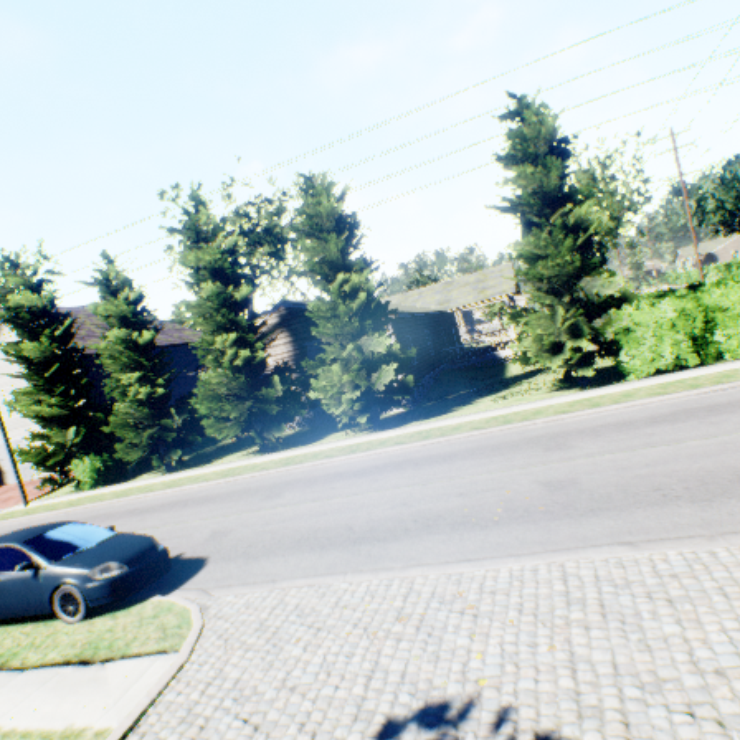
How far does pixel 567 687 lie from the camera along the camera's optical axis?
477 cm

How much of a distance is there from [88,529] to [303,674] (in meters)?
6.91

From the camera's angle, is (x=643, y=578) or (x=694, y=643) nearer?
(x=694, y=643)

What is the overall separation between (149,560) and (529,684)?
7.59m

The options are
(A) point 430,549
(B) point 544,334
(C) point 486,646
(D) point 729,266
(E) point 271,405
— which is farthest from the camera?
(D) point 729,266

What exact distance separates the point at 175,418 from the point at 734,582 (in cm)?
2371

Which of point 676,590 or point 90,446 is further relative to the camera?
point 90,446

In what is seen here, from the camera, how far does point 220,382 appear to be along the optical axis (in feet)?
75.1

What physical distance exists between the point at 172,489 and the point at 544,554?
646 inches

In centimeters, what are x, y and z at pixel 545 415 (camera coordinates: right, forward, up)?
(542, 1616, -143)

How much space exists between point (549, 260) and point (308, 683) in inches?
623

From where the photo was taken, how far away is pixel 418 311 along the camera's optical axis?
89.8ft

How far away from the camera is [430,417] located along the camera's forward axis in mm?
22105

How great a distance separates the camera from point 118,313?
24871 mm

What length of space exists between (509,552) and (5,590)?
29.7 ft

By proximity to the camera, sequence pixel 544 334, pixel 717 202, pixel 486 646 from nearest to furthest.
1. pixel 486 646
2. pixel 544 334
3. pixel 717 202

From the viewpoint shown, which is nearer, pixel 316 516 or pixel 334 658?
pixel 334 658

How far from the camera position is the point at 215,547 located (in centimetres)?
1184

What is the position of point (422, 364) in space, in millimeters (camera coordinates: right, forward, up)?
(2933, 29611, 258)

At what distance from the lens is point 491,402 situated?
21.9 m

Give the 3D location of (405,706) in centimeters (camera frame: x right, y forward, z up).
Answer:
(35, 510, -332)

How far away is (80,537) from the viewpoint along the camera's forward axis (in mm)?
10409

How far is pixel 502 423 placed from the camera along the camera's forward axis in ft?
54.4
